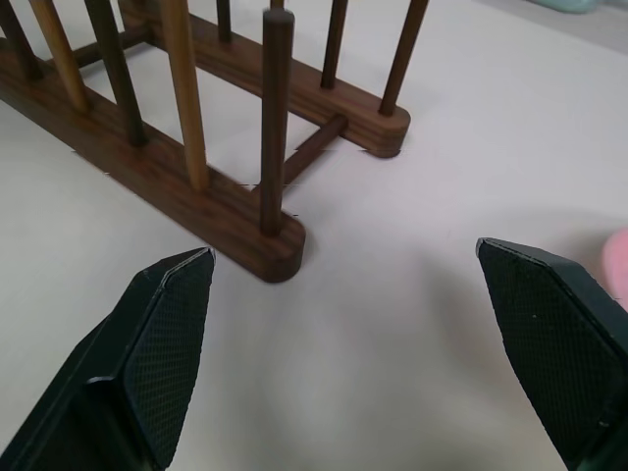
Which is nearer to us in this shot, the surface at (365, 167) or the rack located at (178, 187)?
the rack located at (178, 187)
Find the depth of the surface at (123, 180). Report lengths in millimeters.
about 179 millimeters
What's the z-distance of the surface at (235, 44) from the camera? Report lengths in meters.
about 0.242 meters
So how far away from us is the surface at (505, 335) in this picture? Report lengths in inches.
about 3.6 inches
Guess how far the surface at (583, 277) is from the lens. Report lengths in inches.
about 2.8 inches
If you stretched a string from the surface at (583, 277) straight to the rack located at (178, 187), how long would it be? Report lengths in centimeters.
about 14.1 centimeters
